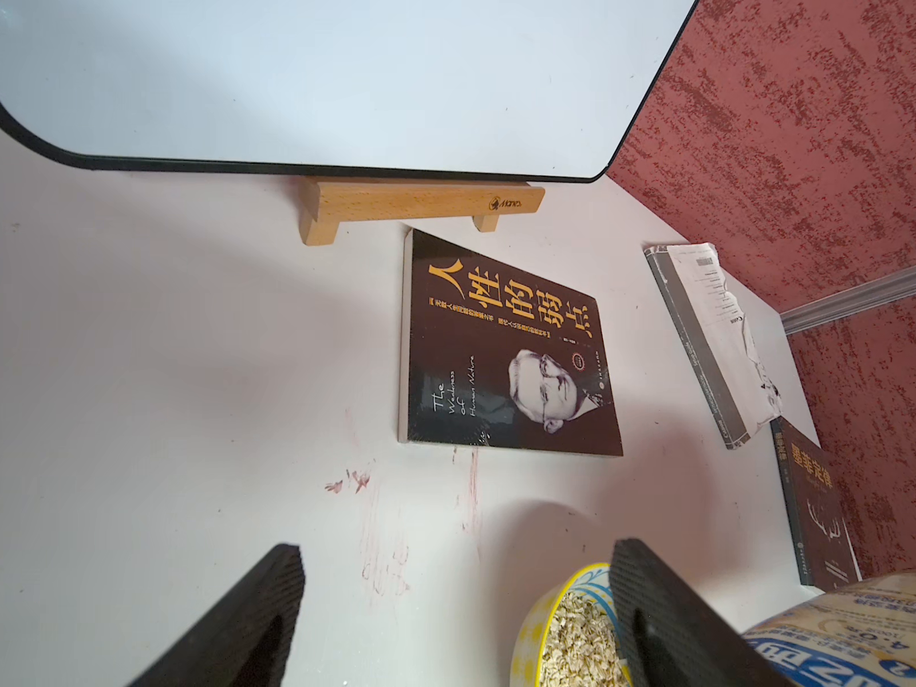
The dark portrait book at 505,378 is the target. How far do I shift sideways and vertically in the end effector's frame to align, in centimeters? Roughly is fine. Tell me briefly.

It's 4 cm to the right and 7 cm down.

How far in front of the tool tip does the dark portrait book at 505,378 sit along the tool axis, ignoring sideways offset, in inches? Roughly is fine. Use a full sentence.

Along where the gripper points, the separation between its tips and the dark portrait book at 505,378 is 7 in.

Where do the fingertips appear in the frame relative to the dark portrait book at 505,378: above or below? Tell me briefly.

The fingertips appear below the dark portrait book at 505,378 in the frame.

